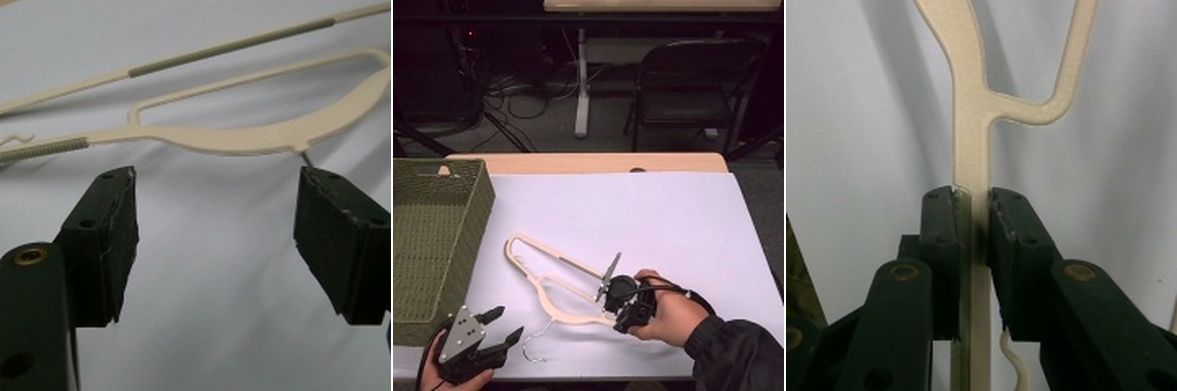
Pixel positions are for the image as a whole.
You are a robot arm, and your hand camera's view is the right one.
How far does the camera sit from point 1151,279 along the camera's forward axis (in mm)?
147

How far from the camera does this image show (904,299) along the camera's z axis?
59mm

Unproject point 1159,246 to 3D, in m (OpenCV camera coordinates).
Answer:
(0.069, 0.020, 0.146)

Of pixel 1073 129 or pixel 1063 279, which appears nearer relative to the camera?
pixel 1063 279

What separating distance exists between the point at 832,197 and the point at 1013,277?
9.8 cm

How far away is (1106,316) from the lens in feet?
0.195

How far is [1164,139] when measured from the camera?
0.143m

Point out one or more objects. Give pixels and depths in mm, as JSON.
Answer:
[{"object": "cream bar", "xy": [970, 163], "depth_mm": 84}]

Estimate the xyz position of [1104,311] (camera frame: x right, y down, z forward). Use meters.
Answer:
(0.020, 0.019, 0.061)

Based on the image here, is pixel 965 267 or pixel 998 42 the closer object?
pixel 965 267

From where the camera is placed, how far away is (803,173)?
14.0cm

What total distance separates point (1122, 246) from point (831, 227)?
0.118 m

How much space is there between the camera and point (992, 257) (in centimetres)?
8.5

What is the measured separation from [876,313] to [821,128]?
0.352 feet

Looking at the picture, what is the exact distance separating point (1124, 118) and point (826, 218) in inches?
4.94

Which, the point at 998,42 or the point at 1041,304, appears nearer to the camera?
the point at 1041,304

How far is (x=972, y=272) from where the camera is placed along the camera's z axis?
0.088m

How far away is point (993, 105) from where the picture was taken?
0.083 metres
